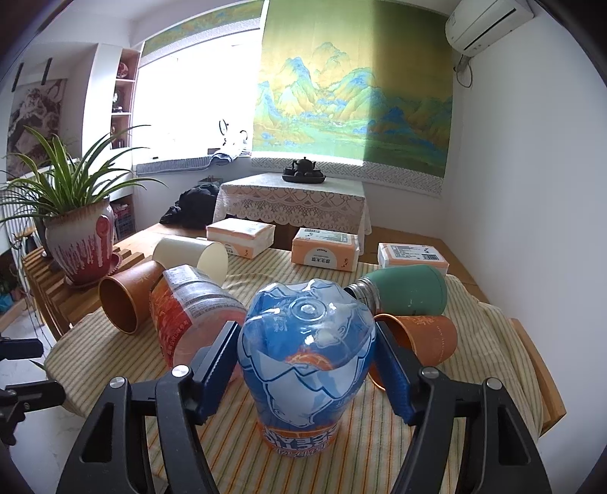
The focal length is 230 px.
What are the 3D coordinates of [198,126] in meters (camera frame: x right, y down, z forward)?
(-1.164, -1.503, 2.060)

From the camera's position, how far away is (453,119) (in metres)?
1.178

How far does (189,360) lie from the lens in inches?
5.60

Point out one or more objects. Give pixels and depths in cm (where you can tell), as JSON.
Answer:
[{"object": "green flask", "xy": [405, 288], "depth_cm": 23.3}, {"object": "striped tablecloth", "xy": [379, 463]}, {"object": "blue-and-orange plastic cup", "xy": [307, 364], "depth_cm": 7.9}]

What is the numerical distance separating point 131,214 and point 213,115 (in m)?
1.421

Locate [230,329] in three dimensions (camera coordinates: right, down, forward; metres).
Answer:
(-0.035, 0.031, 0.105)

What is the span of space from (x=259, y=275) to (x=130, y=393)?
303mm

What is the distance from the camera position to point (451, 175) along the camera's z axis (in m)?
1.379

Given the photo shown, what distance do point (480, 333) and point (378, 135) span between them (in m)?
1.529

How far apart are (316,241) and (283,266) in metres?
0.070

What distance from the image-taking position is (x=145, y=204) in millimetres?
2050

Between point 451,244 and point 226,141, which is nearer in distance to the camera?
point 451,244

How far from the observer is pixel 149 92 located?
177.7 cm

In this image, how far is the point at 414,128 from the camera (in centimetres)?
129.8

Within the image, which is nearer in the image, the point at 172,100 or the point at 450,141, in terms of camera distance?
the point at 450,141

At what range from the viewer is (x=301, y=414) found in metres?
0.086

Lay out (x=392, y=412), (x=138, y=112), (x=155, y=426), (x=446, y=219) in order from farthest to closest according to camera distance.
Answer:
(x=138, y=112)
(x=446, y=219)
(x=392, y=412)
(x=155, y=426)

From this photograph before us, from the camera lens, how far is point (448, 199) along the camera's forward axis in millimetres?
1461
